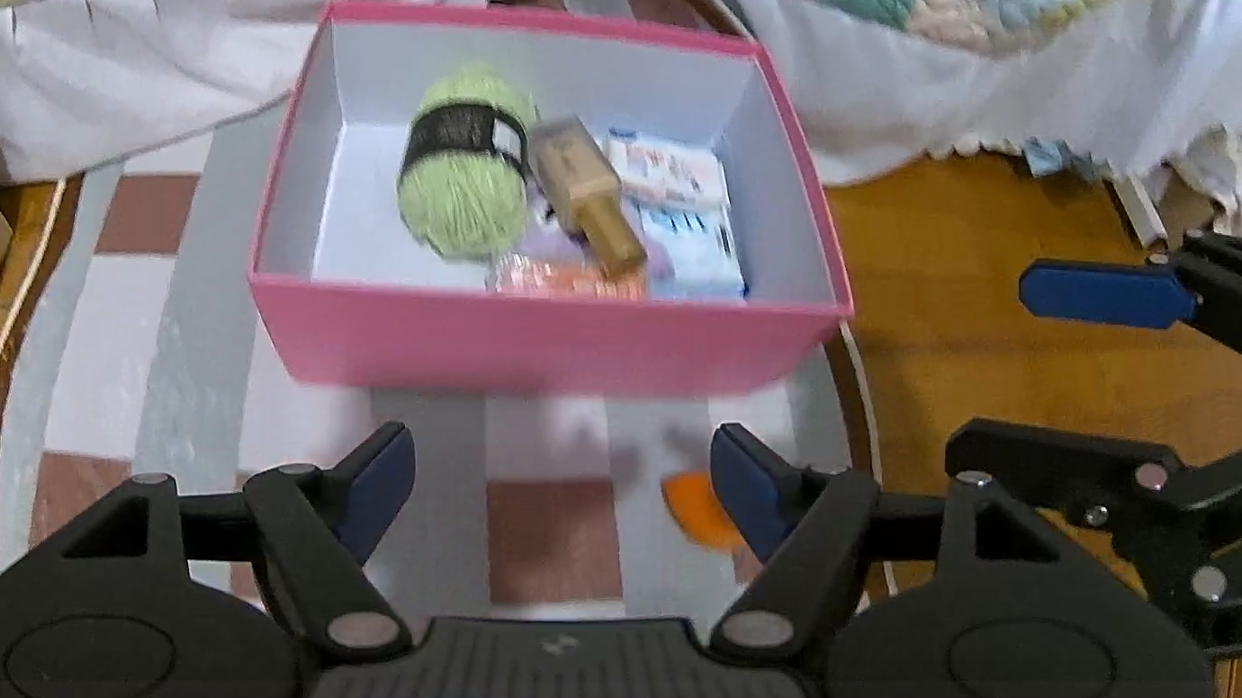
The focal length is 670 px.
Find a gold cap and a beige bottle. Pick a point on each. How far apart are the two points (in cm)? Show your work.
Gold cap: at (606, 228), depth ≈ 35.8 cm
Beige bottle: at (576, 176), depth ≈ 36.9 cm
Gap in the image plane ≈ 3.4 cm
Depth gap = 36.9 − 35.8 = 1.1 cm
Straight-line distance = √(gap in the image plane² + depth gap²) = √(3.4² + 1.1²) = 3.6 cm
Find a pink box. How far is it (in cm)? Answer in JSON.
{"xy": [356, 306], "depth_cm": 27.7}
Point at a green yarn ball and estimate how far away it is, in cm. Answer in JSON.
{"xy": [461, 204], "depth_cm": 36.7}
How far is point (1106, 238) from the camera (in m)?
0.578
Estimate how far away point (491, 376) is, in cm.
34.5
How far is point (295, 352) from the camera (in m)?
0.317
